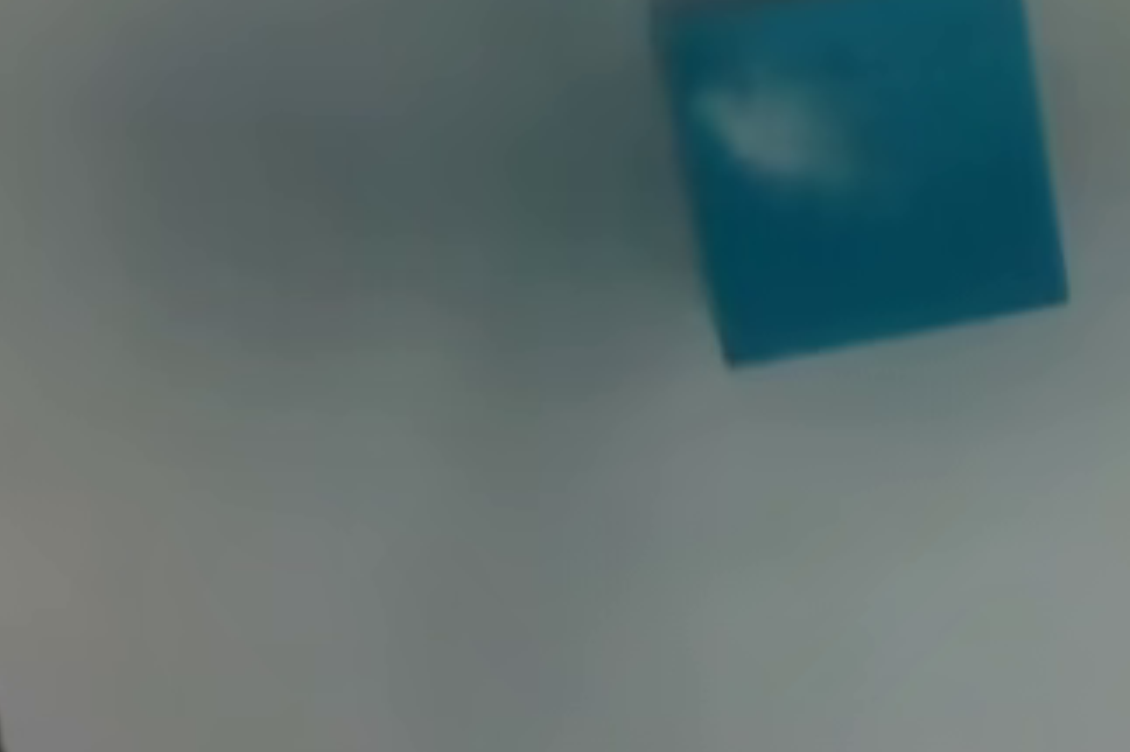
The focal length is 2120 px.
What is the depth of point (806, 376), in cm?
26.6
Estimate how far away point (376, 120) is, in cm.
25.7
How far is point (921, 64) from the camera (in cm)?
23.8
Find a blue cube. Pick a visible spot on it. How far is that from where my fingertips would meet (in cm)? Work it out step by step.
Where the fingertips would meet: at (839, 743), depth ≈ 12.4 cm
Blue cube: at (869, 162), depth ≈ 23.8 cm
Ahead = object depth − fingertip depth = 23.8 − 12.4 = 11.4 cm
Right of the fingertips ≈ 0.6 cm
Down from the fingertips ≈ -3.7 cm
Straight-line distance = √(ahead² + right² + down²) = √(11.4² + 0.6² + (-3.7)²) = 12.0 cm
